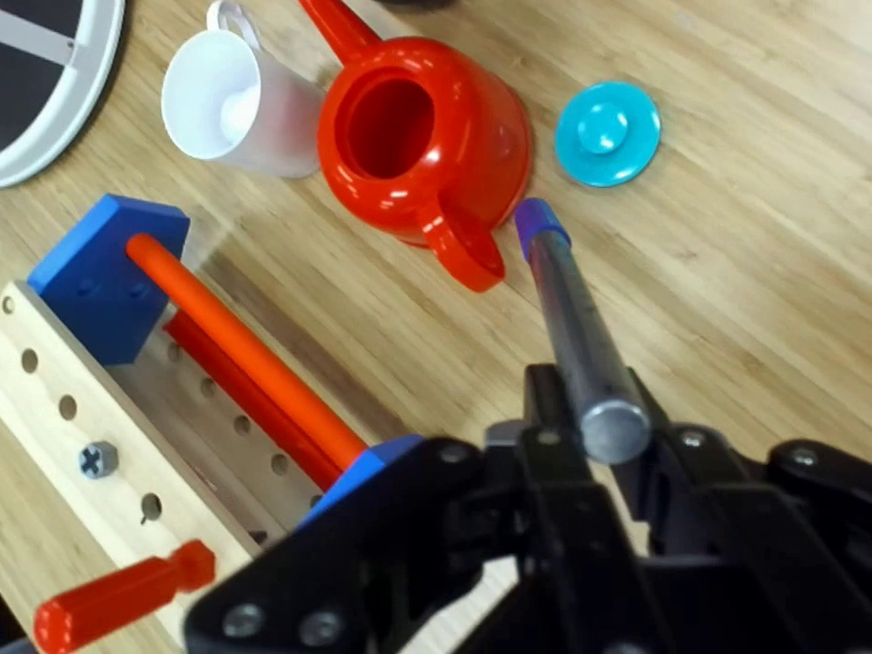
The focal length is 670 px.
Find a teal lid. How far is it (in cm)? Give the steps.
Position in the image: (607, 133)
Endpoints: (554, 134), (660, 134)
Size in pixels = 660 - 554 = 106 px
Physical size ~ 5.8 cm
Depth = focal length * physical size / size in pixels = 670 * 5.8 / 106 = 36.7 cm
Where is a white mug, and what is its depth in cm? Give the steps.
Position in the image: (275, 128)
Endpoints: (193, 157), (285, 65)
Size in pixels = sqrt((285 - 193)**2 + (157 - 65)**2) = 130 px
Physical size ~ 7.5 cm
Depth = focal length * physical size / size in pixels = 670 * 7.5 / 130 = 38.7 cm
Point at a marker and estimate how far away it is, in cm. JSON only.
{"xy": [579, 319], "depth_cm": 17.2}
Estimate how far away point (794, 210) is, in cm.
34.0
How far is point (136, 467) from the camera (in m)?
0.350
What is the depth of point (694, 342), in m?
0.359
